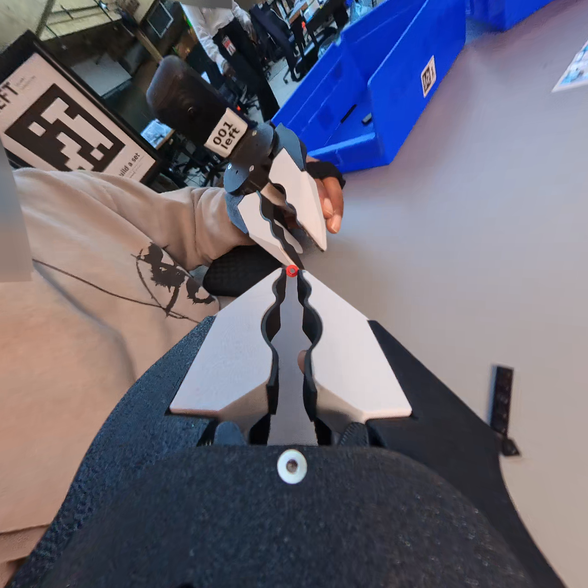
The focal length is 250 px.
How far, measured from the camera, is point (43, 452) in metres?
0.20

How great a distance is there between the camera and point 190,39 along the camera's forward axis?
167.10 inches

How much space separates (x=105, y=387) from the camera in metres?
0.24

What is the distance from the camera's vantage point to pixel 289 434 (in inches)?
8.43

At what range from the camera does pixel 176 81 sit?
178 millimetres

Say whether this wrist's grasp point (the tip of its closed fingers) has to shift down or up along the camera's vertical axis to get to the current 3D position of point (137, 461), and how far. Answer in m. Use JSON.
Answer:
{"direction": "down", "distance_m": 0.051}

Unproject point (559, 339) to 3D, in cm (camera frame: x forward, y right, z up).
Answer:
(14.6, 15.8, -2.7)

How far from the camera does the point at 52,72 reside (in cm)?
52.2

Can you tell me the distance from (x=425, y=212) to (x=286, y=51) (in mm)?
3096

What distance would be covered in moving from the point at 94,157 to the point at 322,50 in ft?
7.31

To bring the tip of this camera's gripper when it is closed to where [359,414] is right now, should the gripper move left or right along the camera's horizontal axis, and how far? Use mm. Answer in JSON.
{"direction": "right", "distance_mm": 17}

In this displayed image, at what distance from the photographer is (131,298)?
0.987 ft

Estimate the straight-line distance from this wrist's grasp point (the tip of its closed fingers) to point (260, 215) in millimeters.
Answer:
82

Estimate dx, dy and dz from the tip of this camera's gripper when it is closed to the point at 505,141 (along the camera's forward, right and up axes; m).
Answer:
(0.092, 0.210, 0.137)

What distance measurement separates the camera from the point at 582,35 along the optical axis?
25.9 centimetres

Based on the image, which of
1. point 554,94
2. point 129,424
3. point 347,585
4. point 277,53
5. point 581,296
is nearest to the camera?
point 347,585

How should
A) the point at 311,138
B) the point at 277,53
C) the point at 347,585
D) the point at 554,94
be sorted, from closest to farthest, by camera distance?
1. the point at 347,585
2. the point at 554,94
3. the point at 311,138
4. the point at 277,53

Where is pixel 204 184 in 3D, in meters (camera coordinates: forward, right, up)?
(3.295, -1.196, 1.458)

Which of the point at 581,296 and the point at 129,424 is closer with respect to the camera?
the point at 129,424

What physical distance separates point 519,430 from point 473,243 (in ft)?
0.46

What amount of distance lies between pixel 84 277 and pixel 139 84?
6600 mm

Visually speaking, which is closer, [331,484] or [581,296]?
[331,484]

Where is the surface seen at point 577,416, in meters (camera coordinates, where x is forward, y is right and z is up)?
(0.127, 0.146, -0.063)

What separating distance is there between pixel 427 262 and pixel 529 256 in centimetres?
6.7

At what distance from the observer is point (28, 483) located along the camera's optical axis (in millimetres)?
190

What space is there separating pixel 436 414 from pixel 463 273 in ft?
0.58

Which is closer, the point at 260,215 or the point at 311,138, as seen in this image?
the point at 260,215
